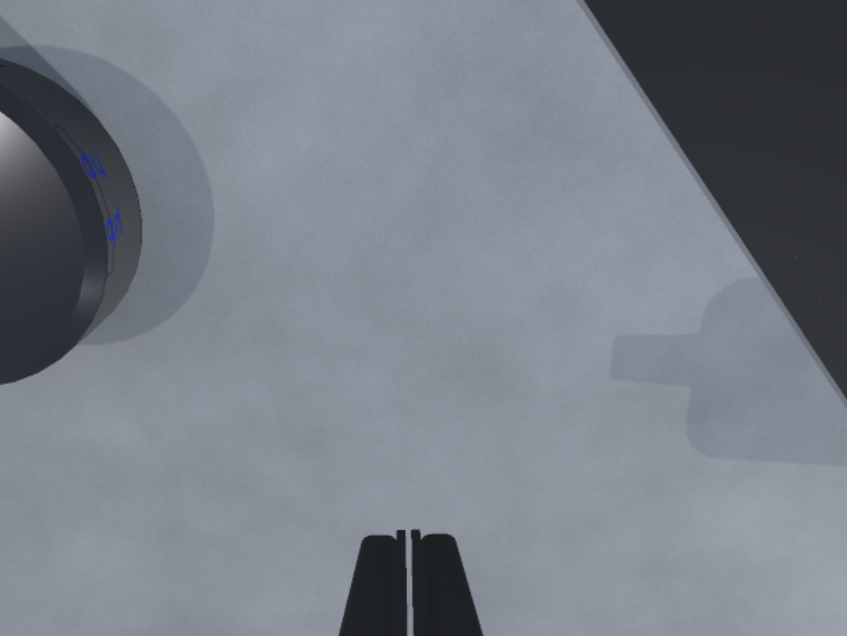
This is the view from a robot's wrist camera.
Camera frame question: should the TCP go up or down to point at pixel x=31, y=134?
Up
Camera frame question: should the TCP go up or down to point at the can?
Up
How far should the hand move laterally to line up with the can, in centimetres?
9.1 centimeters to the left
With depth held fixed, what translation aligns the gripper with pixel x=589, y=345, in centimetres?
5.8 centimeters to the right / 0.2 centimeters up
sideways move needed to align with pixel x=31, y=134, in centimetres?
8.8 centimeters to the left
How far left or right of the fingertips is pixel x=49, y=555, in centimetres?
12.5 centimeters to the left
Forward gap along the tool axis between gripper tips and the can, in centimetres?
6.4 centimeters
